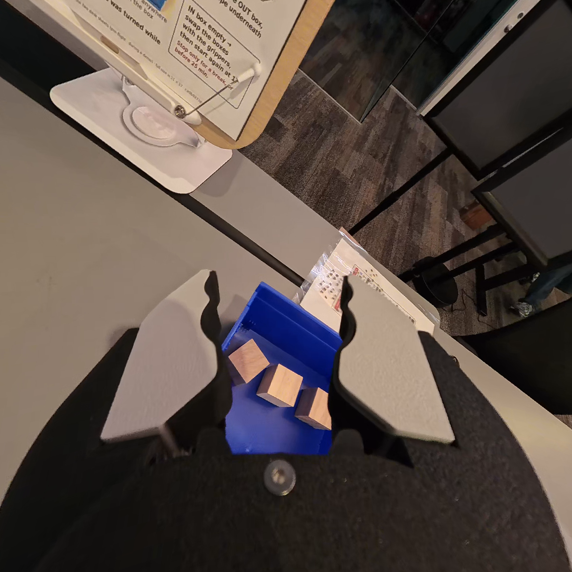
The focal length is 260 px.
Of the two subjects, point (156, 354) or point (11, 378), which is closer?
point (156, 354)

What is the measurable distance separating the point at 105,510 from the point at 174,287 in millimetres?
328

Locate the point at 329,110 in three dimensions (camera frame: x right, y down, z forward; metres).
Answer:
(0.358, -1.461, 2.275)

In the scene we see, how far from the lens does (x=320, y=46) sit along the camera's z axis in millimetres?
2718

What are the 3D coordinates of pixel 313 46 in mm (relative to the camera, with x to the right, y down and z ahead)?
(262, -2315, 2654)

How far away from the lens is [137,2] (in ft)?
0.829

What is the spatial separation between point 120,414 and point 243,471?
1.35 inches

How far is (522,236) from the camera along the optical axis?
59.0 cm

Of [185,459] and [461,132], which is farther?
[461,132]

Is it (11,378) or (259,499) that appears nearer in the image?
(259,499)

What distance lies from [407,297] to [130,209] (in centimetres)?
53.6

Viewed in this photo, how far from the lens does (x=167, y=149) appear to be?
1.392 feet

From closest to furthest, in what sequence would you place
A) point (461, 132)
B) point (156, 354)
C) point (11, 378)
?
point (156, 354) < point (11, 378) < point (461, 132)

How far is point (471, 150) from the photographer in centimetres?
75.4

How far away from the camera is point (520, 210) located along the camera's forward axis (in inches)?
22.48

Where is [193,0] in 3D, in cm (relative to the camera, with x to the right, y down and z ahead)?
(-8.4, -25.8, 24.6)

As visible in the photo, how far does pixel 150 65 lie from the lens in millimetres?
276

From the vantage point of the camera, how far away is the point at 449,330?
181.3cm

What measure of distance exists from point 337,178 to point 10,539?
81.92 inches

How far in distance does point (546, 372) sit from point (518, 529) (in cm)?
112.4

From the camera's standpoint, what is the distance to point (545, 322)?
0.746 metres

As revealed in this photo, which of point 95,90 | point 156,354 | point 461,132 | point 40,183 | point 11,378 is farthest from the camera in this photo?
point 461,132

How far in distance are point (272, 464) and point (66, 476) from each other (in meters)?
0.040
